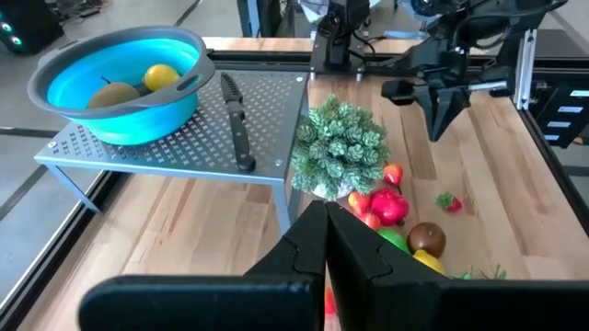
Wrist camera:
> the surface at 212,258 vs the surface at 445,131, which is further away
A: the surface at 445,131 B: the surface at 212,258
A
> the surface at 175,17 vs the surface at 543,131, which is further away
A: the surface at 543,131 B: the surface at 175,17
B
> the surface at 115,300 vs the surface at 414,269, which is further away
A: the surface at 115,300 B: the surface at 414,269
B
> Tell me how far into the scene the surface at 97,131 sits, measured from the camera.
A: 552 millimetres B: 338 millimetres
B
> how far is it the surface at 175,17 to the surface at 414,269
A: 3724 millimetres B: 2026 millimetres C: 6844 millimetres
A
